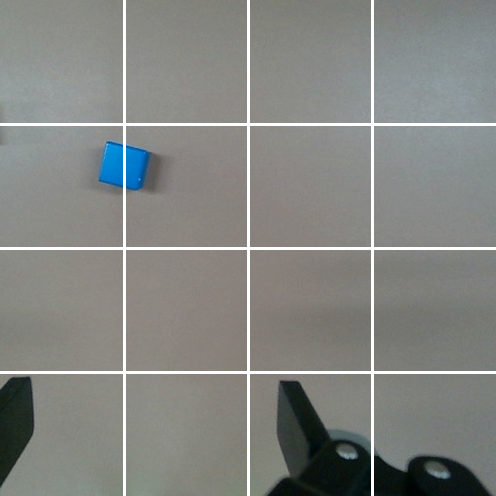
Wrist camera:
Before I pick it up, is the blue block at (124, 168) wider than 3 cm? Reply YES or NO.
YES.
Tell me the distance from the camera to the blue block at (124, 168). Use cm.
50.5
